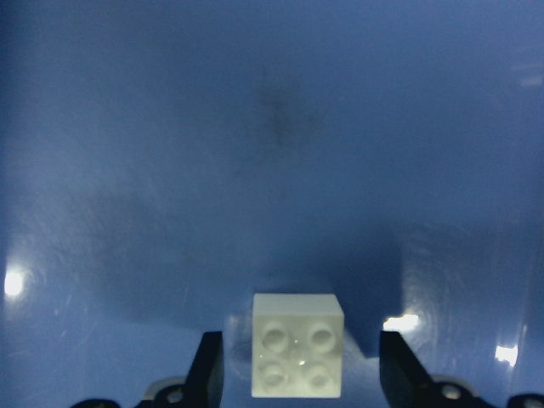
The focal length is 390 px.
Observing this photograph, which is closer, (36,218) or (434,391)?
(434,391)

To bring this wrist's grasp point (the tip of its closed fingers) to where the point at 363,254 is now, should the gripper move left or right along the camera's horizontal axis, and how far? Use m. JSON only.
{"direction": "right", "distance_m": 0.023}

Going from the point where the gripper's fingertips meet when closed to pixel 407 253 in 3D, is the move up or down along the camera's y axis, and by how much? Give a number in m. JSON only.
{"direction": "up", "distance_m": 0.038}

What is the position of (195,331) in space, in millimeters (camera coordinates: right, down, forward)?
(-32, 51, 160)

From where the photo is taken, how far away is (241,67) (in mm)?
145

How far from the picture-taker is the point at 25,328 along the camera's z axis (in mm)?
159

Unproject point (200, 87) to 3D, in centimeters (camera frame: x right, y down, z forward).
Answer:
(-2.7, -4.4, 14.6)

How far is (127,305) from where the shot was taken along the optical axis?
15.8 centimetres

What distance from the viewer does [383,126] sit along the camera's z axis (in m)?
0.148

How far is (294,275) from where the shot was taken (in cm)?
15.7

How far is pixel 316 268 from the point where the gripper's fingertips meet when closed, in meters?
0.033

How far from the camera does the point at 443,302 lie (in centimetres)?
15.9

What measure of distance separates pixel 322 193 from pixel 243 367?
0.259ft

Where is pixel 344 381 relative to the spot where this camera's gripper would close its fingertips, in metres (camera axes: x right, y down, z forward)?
(0.017, 0.016, 0.004)

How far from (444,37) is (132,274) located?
5.85 inches

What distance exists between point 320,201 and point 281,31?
0.212 feet

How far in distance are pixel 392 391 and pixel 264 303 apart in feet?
0.180

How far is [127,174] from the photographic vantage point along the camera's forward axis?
15.1 centimetres

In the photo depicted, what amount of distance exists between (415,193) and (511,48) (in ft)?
0.207

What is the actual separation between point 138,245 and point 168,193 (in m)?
0.024

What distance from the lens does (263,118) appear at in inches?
5.82

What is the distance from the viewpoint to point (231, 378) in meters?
0.164

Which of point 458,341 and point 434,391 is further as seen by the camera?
point 458,341

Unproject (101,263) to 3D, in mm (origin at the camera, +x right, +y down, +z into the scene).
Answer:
(-68, 23, 156)

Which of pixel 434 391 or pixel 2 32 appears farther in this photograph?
pixel 2 32
